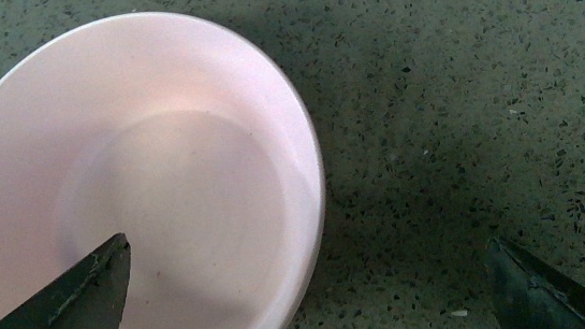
Query: Is the bowl located at x=154, y=128 sitting left or right of the fingertips?
A) left
B) right
Result: A
